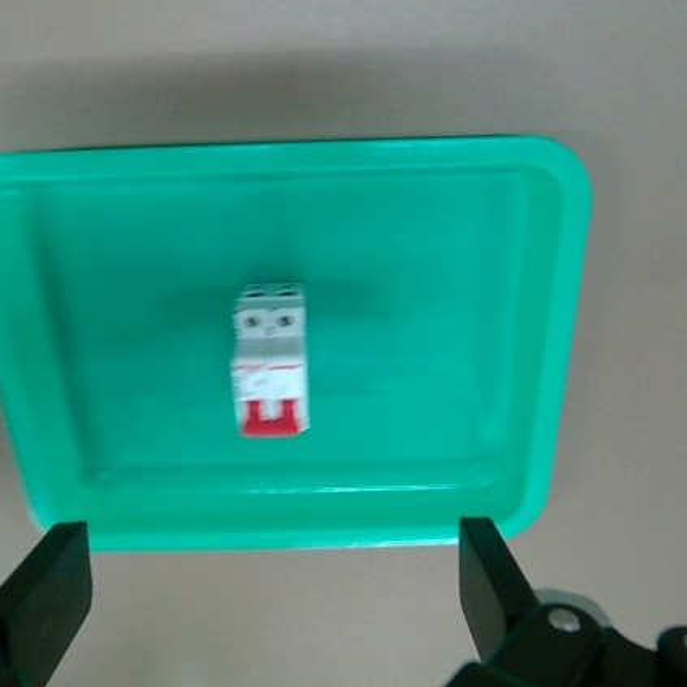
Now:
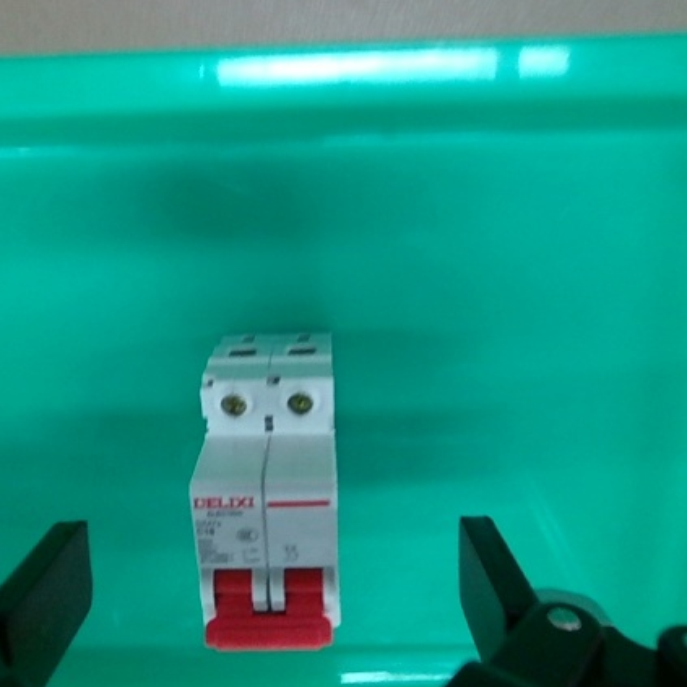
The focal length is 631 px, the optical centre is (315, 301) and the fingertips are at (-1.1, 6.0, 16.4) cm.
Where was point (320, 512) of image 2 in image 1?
[296, 371]
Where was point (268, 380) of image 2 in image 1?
[269, 309]
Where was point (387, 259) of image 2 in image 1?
[334, 243]
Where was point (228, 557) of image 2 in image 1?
[250, 394]
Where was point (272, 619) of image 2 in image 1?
[271, 423]
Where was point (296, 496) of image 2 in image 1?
[284, 363]
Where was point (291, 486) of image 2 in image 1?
[282, 359]
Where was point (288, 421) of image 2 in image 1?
[279, 329]
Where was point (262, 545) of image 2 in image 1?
[267, 387]
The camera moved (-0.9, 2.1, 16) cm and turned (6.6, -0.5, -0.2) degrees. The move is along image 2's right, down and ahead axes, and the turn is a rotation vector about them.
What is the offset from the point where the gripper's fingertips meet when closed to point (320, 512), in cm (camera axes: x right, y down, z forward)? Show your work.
Match in image 1: (296, 371)
Lens distortion: small
Corrected for the turn = (296, 371) rotated by (-6.6, 0.5, 0.2) degrees = (301, 446)
Disparity in y = 446 - 512 = -66 px
Pixels from centre = 446 - 301 = 145 px
Depth = (focal length · move down - pixels from centre · move ahead) / disparity = (631 · 2.1 - 145 · 16) / (-66) = (1325.1 - 2320) / (-66) = -994.9 / (-66) = 15.1 cm
Right of the camera = (x - centre x) · depth / focal length = (320 - 315) · 15.1 / 631 = 0.1 cm
Down from the camera = (y - centre y) · depth / focal length = (512 - 301) · 15.1 / 631 = 5.0 cm
From the fingertips = (right, down, depth) - fingertips = (0.1, 5.0, 15.1) - (-1.1, 6.0, 16.4) = (1.2, -1.0, -1.3) cm
Between the fingers? maybe
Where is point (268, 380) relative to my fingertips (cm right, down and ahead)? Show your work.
Match in image 1: (269, 309)
Lens distortion: small
Corrected for the turn = (269, 309) rotated by (-6.6, 0.5, 0.2) degrees = (274, 382)
Disparity in x = 274 - 268 = 6 px, too small to triangulate
Estimated depth ≈ 16.7 cm
Right of the camera = (x - centre x) · depth / focal length = (268 - 315) · 16.7 / 631 = -1.2 cm
Down from the camera = (y - centre y) · depth / focal length = (380 - 301) · 16.7 / 631 = 2.1 cm
From the fingertips = (right, down, depth) - fingertips = (-1.2, 2.1, 16.7) - (-1.1, 6.0, 16.4) = (-0.1, -3.9, 0.3) cm
Between the fingers? no
